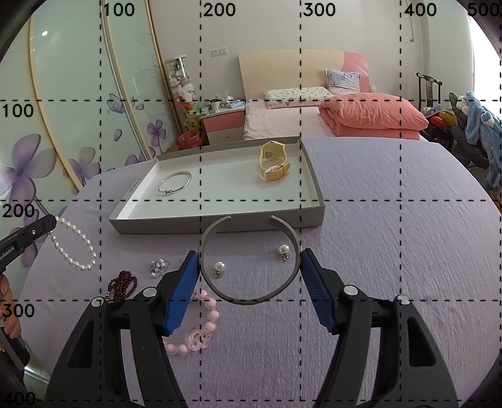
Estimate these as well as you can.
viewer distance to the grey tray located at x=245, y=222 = 0.23 meters
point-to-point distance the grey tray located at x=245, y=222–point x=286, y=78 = 2.10 meters
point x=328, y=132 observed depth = 1.13 meters
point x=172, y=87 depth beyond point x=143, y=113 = 0.26 meters
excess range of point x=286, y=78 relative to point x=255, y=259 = 1.55 meters
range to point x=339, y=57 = 1.53 meters
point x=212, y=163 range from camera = 0.39 meters
